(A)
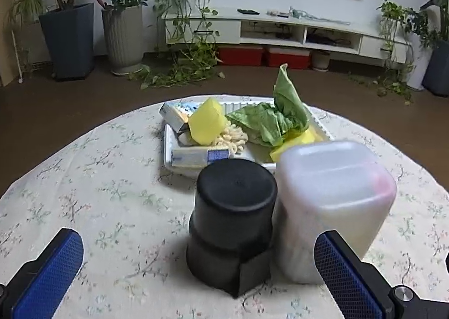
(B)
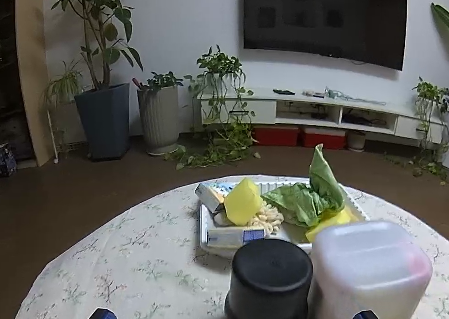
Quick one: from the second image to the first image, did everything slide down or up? up
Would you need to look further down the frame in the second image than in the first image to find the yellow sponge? yes
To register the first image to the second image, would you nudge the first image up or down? down
